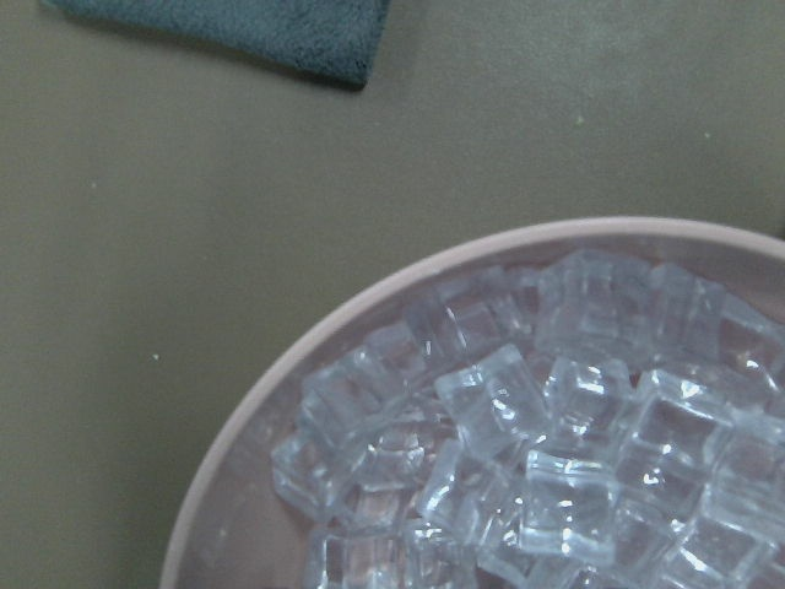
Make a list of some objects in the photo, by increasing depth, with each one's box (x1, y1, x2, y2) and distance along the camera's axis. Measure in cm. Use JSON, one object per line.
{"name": "clear ice cube", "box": [535, 249, 651, 368], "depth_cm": 13.1}
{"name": "clear ice cube", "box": [650, 263, 726, 361], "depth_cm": 13.3}
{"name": "clear ice cube", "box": [719, 296, 785, 395], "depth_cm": 14.1}
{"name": "clear ice cube", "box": [405, 266, 526, 358], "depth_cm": 14.2}
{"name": "clear ice cube", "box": [364, 321, 443, 387], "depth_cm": 14.5}
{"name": "pink bowl", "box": [159, 217, 785, 589], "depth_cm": 14.7}
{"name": "clear ice cube", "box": [298, 347, 407, 448], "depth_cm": 14.8}
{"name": "clear ice cube", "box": [632, 371, 732, 468], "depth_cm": 15.2}
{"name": "clear ice cube", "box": [543, 358, 637, 459], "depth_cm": 15.6}
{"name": "clear ice cube", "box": [435, 345, 551, 458], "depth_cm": 15.8}
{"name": "clear ice cube", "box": [662, 509, 774, 589], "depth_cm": 16.2}
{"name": "clear ice cube", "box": [616, 441, 708, 522], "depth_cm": 16.3}
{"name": "clear ice cube", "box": [272, 431, 363, 522], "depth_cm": 16.5}
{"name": "clear ice cube", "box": [611, 498, 675, 585], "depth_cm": 16.7}
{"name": "clear ice cube", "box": [521, 450, 618, 564], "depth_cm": 16.8}
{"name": "clear ice cube", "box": [416, 441, 510, 544], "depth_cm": 17.4}
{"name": "clear ice cube", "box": [332, 482, 417, 530], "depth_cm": 17.7}
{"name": "clear ice cube", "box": [404, 519, 477, 589], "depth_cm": 17.9}
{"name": "clear ice cube", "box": [303, 528, 405, 589], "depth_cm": 18.3}
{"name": "blue cloth", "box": [45, 0, 389, 85], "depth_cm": 19.6}

